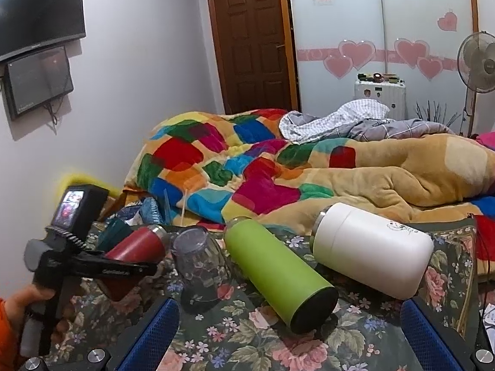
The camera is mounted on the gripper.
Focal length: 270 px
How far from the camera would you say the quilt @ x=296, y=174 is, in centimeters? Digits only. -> 76
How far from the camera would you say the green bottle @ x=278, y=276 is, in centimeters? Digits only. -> 29
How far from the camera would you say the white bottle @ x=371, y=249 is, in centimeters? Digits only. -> 28
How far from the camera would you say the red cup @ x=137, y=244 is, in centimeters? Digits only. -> 33
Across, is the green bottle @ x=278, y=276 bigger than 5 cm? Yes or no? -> Yes
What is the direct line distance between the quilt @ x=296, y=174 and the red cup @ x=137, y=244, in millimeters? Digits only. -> 519
